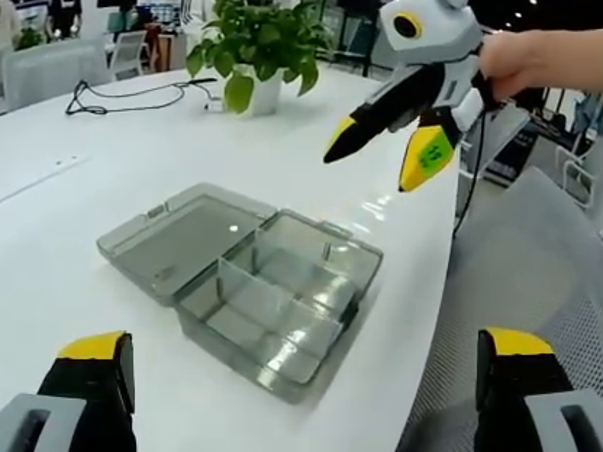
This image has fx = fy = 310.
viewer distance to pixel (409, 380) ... 22.5 centimeters
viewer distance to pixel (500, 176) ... 259.4 centimeters
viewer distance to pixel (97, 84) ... 87.2 centimeters
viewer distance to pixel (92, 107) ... 64.6 centimeters
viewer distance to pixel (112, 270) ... 26.6 centimeters
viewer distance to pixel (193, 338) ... 22.6 centimeters
